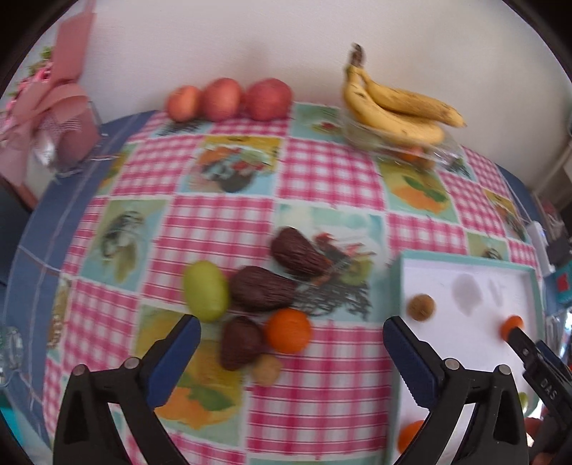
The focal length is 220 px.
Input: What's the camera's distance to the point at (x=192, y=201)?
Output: Roughly 22.4 centimetres from the viewpoint.
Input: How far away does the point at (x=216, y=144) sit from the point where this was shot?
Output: About 26.6 centimetres.
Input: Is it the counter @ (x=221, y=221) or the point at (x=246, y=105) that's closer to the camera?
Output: The counter @ (x=221, y=221) is in front.
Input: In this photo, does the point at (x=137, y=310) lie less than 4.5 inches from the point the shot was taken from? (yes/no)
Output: no
